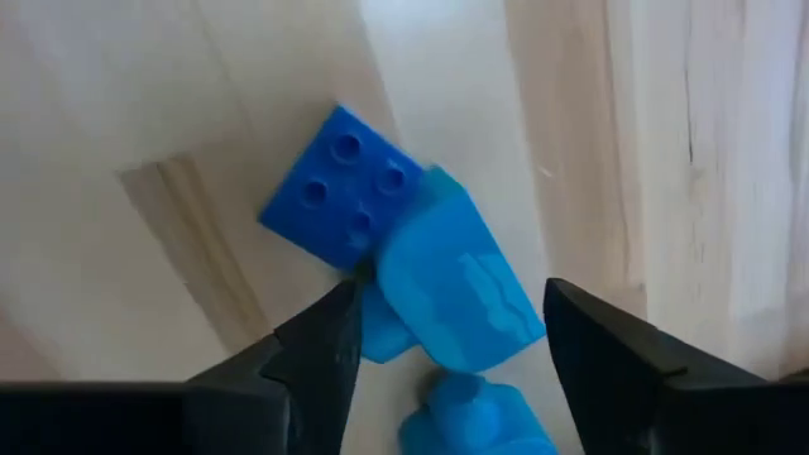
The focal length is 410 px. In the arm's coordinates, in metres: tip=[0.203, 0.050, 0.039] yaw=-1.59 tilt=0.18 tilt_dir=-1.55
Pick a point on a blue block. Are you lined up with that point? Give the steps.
Blue block: pixel (346, 191)
Spot straight below the gripper: (438, 278)
Gap right in the image ≈ -0.025 m
Gap up in the image ≈ 0.024 m
Image right, in the arm's axes = (cos(yaw), sin(yaw)) = (cos(-1.59), sin(-1.59)) = (-0.019, -1.000)
Image up, in the arm's axes = (-sin(yaw), cos(yaw)) = (1.000, -0.019)
Move = gap right × image right + gap up × image up = -0.025 × (-0.019, -1.000) + 0.024 × (1.000, -0.019) = (0.024, 0.025) m
Target = tip + move = (0.203, 0.050) + (0.024, 0.025) = (0.227, 0.075) m
Distance to move = √(0.024² + 0.025²) = 0.035 m
Lined up (within 0.02 m)? 0.035 ≥ 0.02, so no
